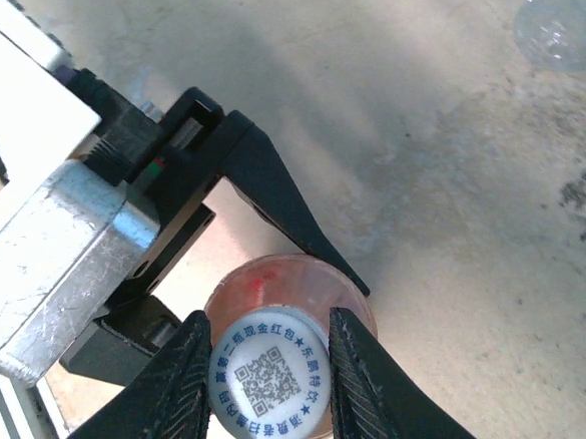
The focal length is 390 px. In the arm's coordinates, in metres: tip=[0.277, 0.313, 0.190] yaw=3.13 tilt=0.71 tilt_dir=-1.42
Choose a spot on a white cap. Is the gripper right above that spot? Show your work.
White cap: at (268, 379)
Where the gripper would land: (271, 330)
Offset right in the picture ≈ 0.000 m
Offset up in the picture ≈ -0.009 m
Picture right, in the arm's axes = (cos(yaw), sin(yaw)) = (cos(3.13), sin(3.13)) = (-1.000, 0.012)
Picture up, in the arm's axes = (-sin(yaw), cos(yaw)) = (-0.012, -1.000)
Move = offset right * picture right + offset up * picture up = 0.000 * (-1.000, 0.012) + (-0.009) * (-0.012, -1.000) = (0.000, 0.009) m
Goal = tip + move = (0.277, 0.313) + (0.000, 0.009) = (0.277, 0.322) m
Length of the move = sqrt(0.000^2 + 0.009^2) = 0.009 m
Lined up (within 0.02 m)? 0.009 < 0.02, so yes
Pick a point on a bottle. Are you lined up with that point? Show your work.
Bottle: at (551, 18)
Where the gripper would land: (271, 330)
Offset right in the picture ≈ 0.180 m
Offset up in the picture ≈ 0.196 m
Picture right, in the arm's axes = (cos(yaw), sin(yaw)) = (cos(3.13), sin(3.13)) = (-1.000, 0.012)
Picture up, in the arm's axes = (-sin(yaw), cos(yaw)) = (-0.012, -1.000)
Move = offset right * picture right + offset up * picture up = 0.180 * (-1.000, 0.012) + 0.196 * (-0.012, -1.000) = (-0.182, -0.194) m
Goal = tip + move = (0.277, 0.313) + (-0.182, -0.194) = (0.095, 0.119) m
Length of the move = sqrt((-0.182)^2 + (-0.194)^2) = 0.266 m
Lined up (within 0.02 m)? 0.266 >= 0.02, so no
